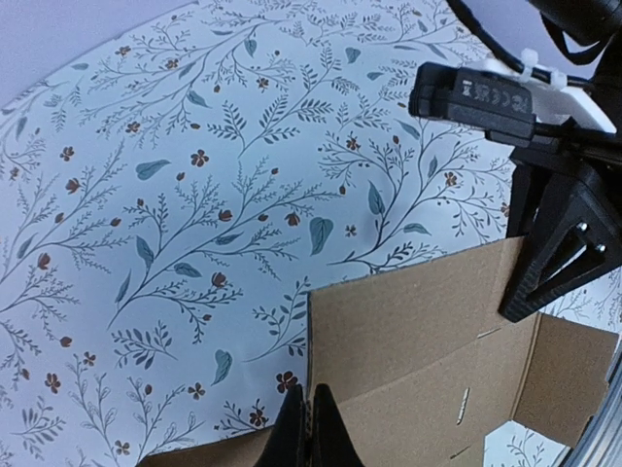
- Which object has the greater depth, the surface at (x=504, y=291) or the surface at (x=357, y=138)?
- the surface at (x=357, y=138)
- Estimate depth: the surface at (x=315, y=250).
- 26.8cm
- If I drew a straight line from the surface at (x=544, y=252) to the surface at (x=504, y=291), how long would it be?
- 3.1cm
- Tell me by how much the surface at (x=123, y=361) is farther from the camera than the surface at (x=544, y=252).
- 8.5cm
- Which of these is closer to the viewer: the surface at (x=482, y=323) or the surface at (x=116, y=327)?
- the surface at (x=482, y=323)
